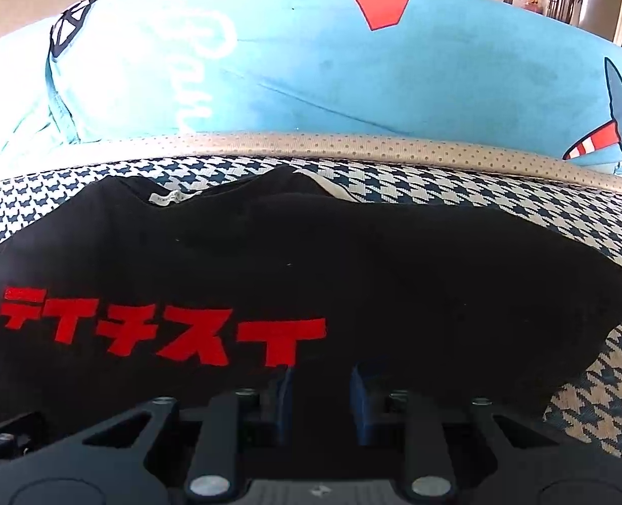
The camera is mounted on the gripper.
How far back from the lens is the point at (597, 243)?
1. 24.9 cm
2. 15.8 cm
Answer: 1. 24.9 cm
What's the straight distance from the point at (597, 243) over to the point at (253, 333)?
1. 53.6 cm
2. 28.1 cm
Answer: 2. 28.1 cm
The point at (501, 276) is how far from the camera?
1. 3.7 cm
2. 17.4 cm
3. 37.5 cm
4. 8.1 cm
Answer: 2. 17.4 cm
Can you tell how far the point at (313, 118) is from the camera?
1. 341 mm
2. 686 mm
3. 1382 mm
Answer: 1. 341 mm
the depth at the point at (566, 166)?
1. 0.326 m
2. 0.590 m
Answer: 1. 0.326 m
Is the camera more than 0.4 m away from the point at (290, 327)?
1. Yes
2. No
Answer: 2. No
